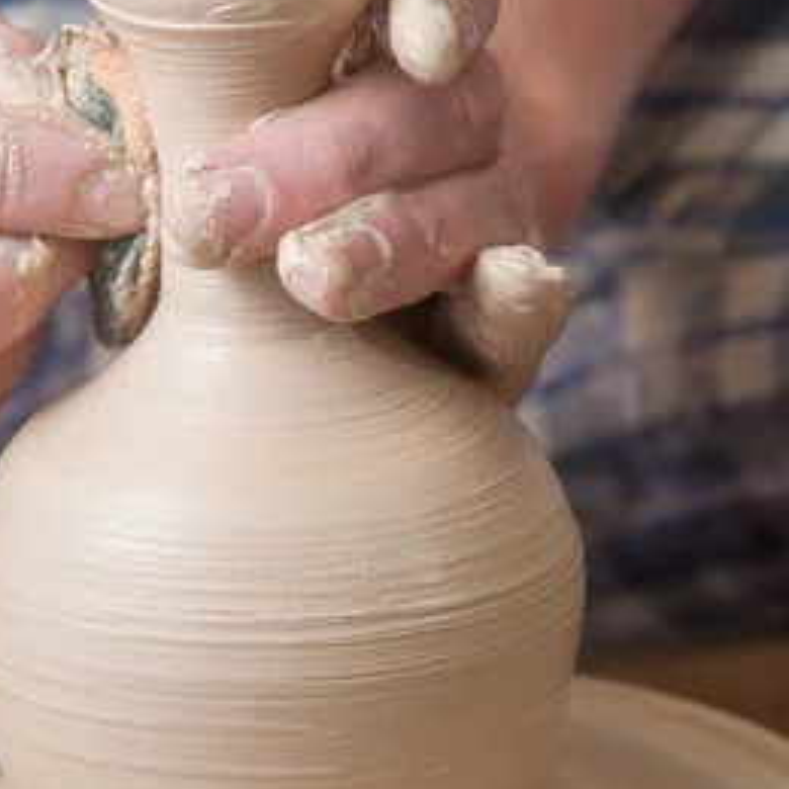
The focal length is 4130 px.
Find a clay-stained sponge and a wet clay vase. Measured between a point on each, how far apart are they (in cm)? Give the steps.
Clay-stained sponge: at (128, 128), depth: about 79.2 cm
Wet clay vase: at (259, 538), depth: about 75.3 cm
Difference in the image plane: about 8.1 cm
Depth difference = 79.2 - 75.3 = 3.9 cm
Total distance = sqrt(difference in the image plane^2 + depth difference^2) = sqrt(8.1^2 + 3.9^2) = 9.0 cm
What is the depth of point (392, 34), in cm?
76.2
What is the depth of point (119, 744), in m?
0.766
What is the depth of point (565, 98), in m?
0.967
